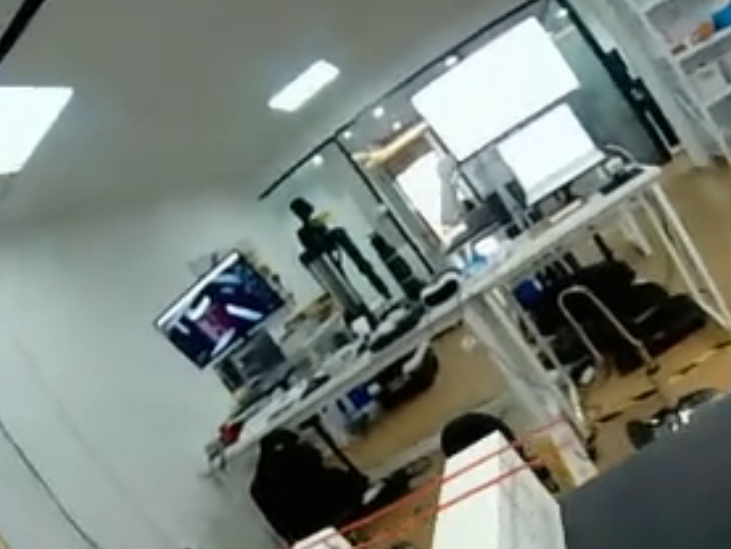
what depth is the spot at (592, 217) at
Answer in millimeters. 1782
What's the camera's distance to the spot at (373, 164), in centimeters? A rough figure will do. 579
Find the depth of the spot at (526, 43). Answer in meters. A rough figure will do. 2.02
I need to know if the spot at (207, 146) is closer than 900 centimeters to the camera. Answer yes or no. yes
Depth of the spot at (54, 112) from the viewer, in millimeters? 2460
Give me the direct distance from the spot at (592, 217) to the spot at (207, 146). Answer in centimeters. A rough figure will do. 371
